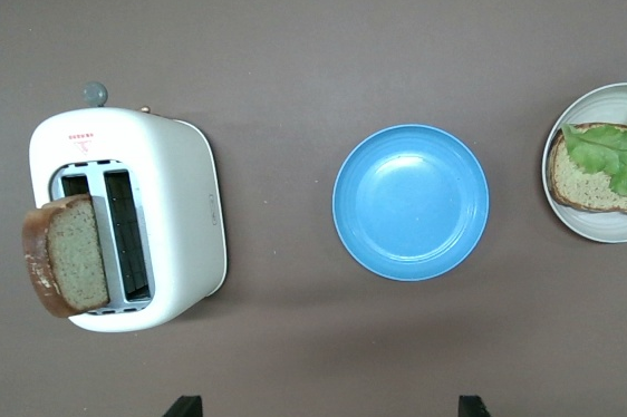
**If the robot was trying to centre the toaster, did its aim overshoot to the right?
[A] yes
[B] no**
[A] yes

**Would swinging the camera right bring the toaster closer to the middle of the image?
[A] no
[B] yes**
[A] no

